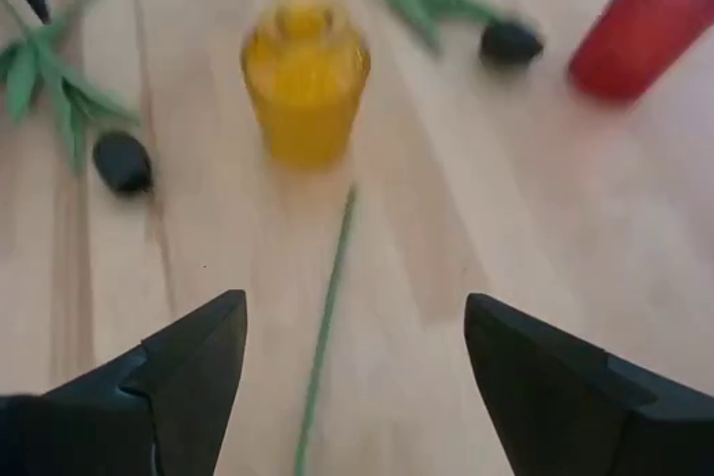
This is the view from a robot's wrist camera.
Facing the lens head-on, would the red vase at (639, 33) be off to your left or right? left
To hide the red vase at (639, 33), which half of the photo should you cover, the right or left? right
